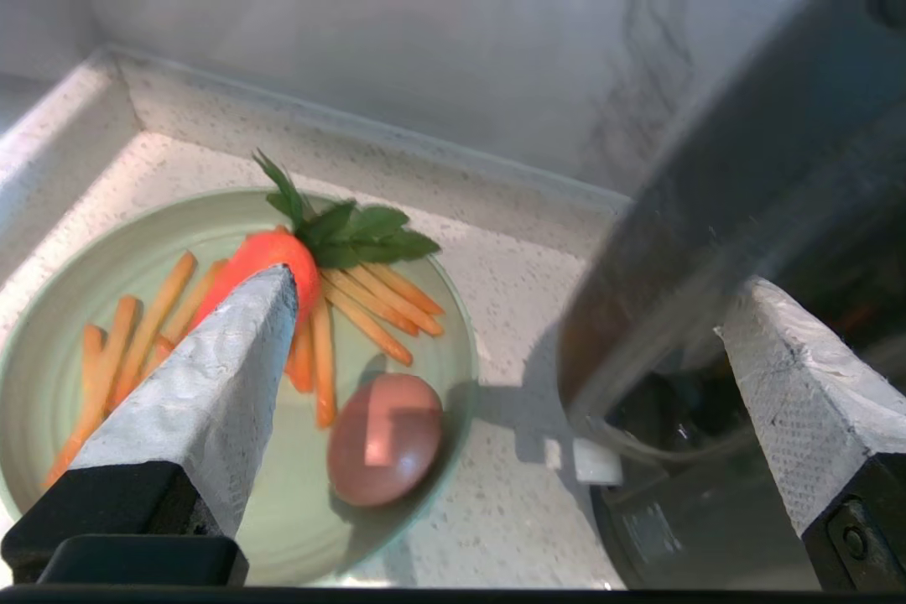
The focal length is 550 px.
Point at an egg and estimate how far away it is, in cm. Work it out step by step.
Pixel: (387, 426)
Edges: (384, 374), (384, 503)
Span in the image = 503 - 374 = 129 px
True span ~ 5.4 cm
Distance from the camera = focal length * true span / span in the image = 550 * 5.4 / 129 = 23.0 cm
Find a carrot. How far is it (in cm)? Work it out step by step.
Pixel: (372, 303)
Edges: (326, 271), (417, 332)
Span in the image = sqrt((417 - 326)**2 + (332 - 271)**2) = 110 px
True span ~ 6.0 cm
Distance from the camera = focal length * true span / span in the image = 550 * 6.0 / 110 = 30.0 cm
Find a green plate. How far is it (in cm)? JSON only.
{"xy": [309, 535], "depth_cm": 23.2}
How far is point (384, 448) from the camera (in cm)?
22.1
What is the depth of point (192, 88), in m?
0.313
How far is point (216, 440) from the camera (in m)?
0.083
